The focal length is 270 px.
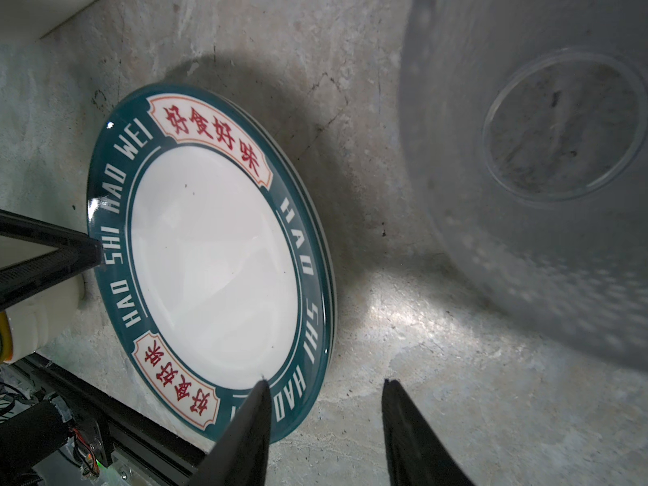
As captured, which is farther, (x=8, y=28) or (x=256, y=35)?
(x=8, y=28)

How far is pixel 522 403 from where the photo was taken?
118 mm

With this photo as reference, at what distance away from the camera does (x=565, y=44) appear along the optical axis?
0.287 feet

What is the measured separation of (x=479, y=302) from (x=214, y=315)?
15.5 cm

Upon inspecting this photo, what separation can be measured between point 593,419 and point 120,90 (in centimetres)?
31.8

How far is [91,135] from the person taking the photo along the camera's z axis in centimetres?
22.6

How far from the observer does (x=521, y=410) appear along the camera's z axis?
0.387ft

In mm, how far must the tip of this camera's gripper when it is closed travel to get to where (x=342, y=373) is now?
67

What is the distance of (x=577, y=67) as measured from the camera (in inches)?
3.43

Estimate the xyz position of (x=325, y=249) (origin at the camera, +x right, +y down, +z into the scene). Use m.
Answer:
(0.001, 0.003, 0.117)

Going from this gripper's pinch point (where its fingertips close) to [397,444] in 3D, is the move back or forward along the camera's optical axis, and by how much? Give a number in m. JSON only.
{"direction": "back", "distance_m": 0.019}

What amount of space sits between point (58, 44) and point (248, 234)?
0.24m

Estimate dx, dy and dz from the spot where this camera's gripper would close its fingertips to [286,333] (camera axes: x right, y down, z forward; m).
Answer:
(-0.020, -0.003, 0.056)

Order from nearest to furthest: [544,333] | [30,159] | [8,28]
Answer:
1. [544,333]
2. [8,28]
3. [30,159]

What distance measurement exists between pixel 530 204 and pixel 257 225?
0.399ft

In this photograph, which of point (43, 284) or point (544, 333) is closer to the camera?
point (544, 333)

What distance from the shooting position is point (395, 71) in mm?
112

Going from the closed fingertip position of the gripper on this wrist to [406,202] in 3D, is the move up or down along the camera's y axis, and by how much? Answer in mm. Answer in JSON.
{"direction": "up", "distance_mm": 66}

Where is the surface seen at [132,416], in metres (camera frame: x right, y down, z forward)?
(-0.214, 0.181, 0.307)

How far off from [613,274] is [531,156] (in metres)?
0.05

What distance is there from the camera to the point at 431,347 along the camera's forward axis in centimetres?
13.0

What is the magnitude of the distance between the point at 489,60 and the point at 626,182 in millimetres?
59

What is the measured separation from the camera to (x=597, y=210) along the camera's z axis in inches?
3.63

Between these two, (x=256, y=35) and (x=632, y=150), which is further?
(x=256, y=35)

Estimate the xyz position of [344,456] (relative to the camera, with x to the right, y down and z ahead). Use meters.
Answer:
(0.012, 0.124, 0.171)

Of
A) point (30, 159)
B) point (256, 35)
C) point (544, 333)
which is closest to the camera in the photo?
point (544, 333)

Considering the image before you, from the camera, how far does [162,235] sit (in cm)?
19.3
